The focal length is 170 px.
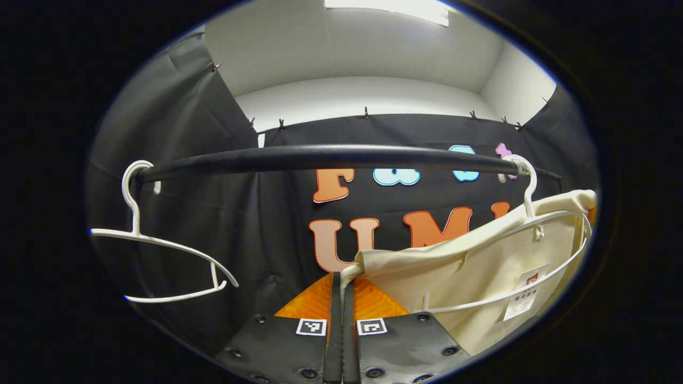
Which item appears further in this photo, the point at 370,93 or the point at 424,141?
the point at 370,93

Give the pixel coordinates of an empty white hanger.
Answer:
[159,240]

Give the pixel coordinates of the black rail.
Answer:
(330, 155)

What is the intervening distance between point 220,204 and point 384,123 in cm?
99.0

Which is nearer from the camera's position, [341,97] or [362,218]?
[362,218]

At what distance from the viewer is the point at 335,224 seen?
76.0 cm

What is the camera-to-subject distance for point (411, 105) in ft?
5.15

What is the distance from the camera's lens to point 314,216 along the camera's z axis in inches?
31.08

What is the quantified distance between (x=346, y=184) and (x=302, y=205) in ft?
0.79

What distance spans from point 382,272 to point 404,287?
0.04 meters

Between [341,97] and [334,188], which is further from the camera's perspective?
[341,97]

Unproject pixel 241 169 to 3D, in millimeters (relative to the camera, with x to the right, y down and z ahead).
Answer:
(-68, -20, 103)

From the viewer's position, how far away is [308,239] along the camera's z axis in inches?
31.12

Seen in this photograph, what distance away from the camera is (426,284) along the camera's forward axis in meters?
0.14

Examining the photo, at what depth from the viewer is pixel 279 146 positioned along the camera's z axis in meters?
0.10

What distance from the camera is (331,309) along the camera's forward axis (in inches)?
3.18

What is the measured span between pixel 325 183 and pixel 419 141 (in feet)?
1.89

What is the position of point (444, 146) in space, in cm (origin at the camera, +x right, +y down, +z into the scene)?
(57.8, -30.3, 78.7)

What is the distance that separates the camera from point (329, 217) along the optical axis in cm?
77.4

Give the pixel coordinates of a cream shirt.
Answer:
(479, 266)
